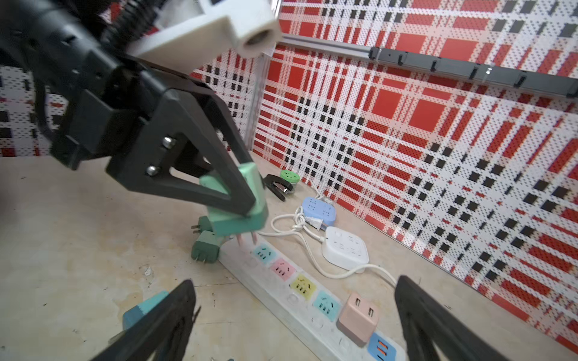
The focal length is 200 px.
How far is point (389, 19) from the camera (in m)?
0.587
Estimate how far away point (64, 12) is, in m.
0.118
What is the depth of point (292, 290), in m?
0.307
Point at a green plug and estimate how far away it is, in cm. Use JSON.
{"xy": [207, 245], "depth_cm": 33.8}
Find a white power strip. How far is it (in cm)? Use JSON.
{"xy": [293, 296], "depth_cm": 29.9}
